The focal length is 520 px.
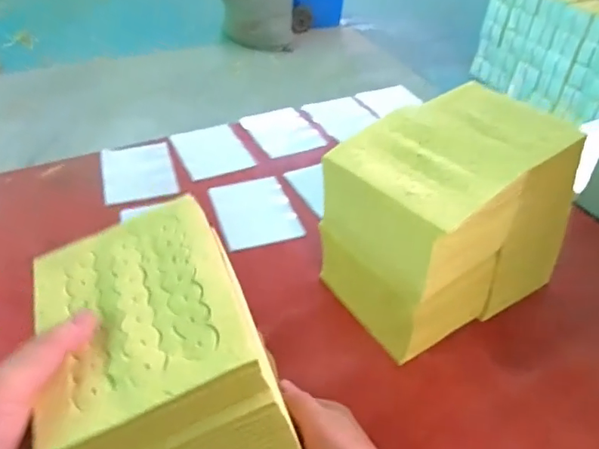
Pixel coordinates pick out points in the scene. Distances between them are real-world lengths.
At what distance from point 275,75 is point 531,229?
7.687ft

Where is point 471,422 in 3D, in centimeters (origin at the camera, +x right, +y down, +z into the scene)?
(17.1, 19.7, 51.1)

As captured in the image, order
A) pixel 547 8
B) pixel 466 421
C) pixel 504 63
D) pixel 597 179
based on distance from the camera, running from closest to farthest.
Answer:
1. pixel 466 421
2. pixel 597 179
3. pixel 547 8
4. pixel 504 63

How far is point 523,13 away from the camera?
2.507m

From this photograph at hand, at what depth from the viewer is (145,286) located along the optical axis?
0.332 meters

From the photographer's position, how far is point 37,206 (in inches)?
31.11

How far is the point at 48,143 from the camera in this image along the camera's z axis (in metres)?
2.260

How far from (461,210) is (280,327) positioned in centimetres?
25.1

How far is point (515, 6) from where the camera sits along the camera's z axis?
2.529 m

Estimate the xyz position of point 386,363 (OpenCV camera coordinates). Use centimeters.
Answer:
(9.4, 15.0, 55.8)

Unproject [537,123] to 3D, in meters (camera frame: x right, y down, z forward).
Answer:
(0.255, -0.108, 0.559)

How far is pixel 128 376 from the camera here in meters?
0.285

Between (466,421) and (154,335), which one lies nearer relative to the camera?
(154,335)

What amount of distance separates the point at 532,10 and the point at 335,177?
7.944ft

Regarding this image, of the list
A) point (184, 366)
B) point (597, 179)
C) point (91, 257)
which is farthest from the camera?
point (597, 179)

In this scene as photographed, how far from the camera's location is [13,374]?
0.893 feet

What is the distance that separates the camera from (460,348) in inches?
22.95

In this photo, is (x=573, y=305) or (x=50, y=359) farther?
(x=573, y=305)

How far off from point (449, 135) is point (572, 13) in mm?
2201

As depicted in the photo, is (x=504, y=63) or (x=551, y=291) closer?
(x=551, y=291)

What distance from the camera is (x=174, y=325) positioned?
0.305m

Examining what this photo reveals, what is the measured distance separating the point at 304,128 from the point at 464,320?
0.474 meters

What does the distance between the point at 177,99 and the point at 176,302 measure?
2.527 metres
